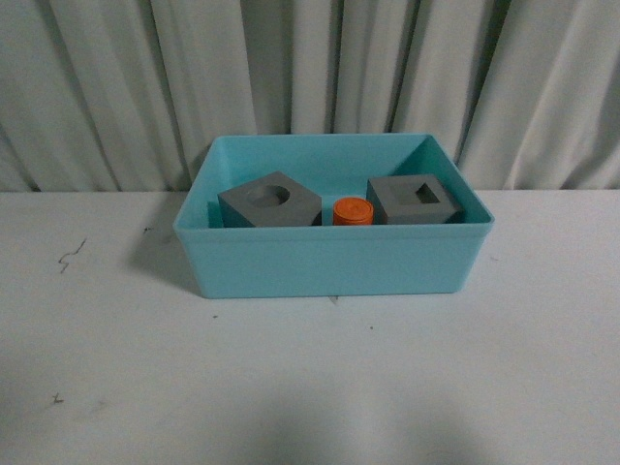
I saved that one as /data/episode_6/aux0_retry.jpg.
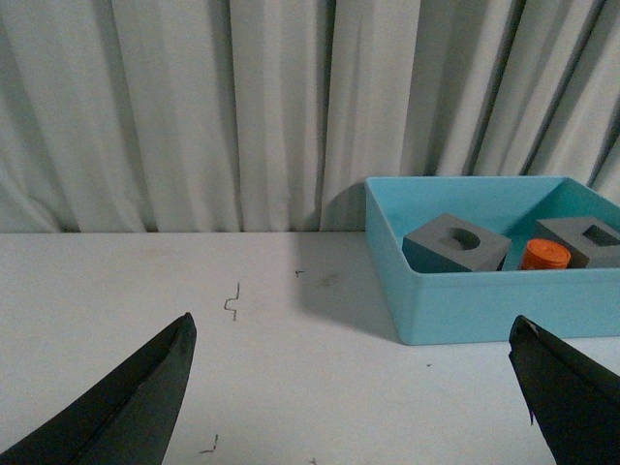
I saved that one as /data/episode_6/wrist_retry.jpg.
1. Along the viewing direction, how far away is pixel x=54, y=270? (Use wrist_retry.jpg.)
525 mm
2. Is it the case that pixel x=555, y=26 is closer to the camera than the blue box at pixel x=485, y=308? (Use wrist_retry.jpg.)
nope
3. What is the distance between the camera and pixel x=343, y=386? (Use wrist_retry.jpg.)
377 mm
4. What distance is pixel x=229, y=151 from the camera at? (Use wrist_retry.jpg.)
538 mm
